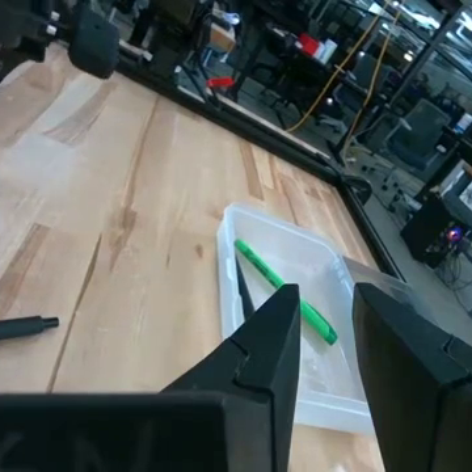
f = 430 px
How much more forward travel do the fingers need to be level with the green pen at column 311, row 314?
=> Roughly 23.5 centimeters.
